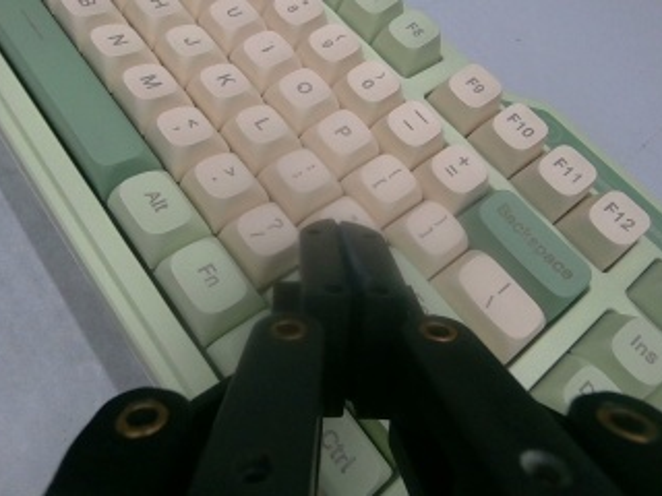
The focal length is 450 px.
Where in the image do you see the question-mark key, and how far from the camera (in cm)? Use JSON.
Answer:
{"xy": [261, 236], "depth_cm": 10.9}

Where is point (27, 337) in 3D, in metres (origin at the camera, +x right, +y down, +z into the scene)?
(-0.079, 0.023, 0.111)

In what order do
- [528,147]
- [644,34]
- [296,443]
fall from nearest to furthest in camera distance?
[296,443]
[528,147]
[644,34]

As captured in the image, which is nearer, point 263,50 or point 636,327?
point 636,327

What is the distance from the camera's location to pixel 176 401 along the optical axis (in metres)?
0.061

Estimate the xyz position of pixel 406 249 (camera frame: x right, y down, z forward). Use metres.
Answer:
(0.020, 0.000, 0.120)

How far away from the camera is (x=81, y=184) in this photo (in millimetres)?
112

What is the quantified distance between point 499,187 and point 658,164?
0.419 ft

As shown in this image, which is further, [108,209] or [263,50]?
[263,50]

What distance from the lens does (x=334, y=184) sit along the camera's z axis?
12.2cm

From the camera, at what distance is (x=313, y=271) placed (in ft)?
0.273

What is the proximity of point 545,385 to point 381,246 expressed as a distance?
0.192ft

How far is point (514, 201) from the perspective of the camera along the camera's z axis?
0.421 feet

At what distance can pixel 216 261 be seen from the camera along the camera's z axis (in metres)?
0.104

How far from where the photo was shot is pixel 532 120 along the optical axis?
0.462 ft

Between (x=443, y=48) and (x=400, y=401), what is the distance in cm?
13.3

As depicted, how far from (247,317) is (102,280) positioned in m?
0.037

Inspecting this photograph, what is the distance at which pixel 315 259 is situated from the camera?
0.086 m
